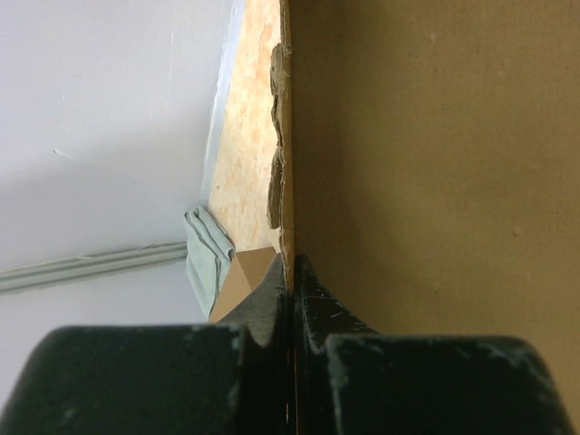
How much more distant than the spot at column 467, row 371 is the spot at column 171, row 285?
(A) 5.283 m (B) 0.724 m (C) 2.724 m (D) 1.404 m
Answer: (B) 0.724 m
Is the spot at column 195, row 42 further back in the scene than the spot at column 500, row 211?
(A) No (B) Yes
Answer: (B) Yes
Which one is deeper in the image, the spot at column 116, row 269 or the spot at column 352, row 106?
(A) the spot at column 116, row 269 (B) the spot at column 352, row 106
Answer: (A) the spot at column 116, row 269
Is the spot at column 23, row 48 less than 0.9 m out from the lens?
(A) No (B) Yes
Answer: (B) Yes
Next, the distance between the spot at column 500, row 211 and the spot at column 467, row 371.
(A) 0.171 m (B) 0.083 m
Answer: (A) 0.171 m
Tell me how far it is between the spot at column 116, row 269 and the spot at column 23, row 48.
(A) 0.435 m (B) 0.629 m
Answer: (A) 0.435 m
